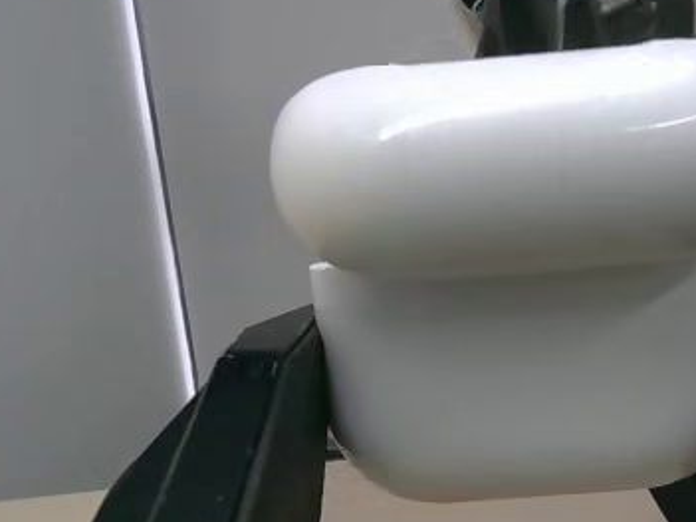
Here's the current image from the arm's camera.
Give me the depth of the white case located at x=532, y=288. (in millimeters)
Maybe 83 mm.
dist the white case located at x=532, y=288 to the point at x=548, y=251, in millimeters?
It's about 9 mm.
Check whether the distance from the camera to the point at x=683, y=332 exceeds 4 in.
No
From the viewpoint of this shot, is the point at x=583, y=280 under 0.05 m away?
No
